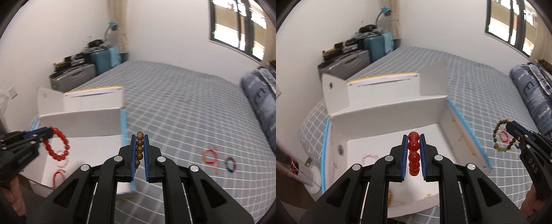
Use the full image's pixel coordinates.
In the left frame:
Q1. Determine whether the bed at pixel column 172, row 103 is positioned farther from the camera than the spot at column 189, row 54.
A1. no

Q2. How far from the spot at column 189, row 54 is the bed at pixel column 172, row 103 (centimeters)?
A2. 73.8cm

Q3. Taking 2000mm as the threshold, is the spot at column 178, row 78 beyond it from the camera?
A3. no

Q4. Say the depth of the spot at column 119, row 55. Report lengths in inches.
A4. 45.7in

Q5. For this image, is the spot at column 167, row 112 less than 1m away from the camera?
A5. yes

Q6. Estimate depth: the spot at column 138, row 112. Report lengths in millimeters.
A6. 505mm

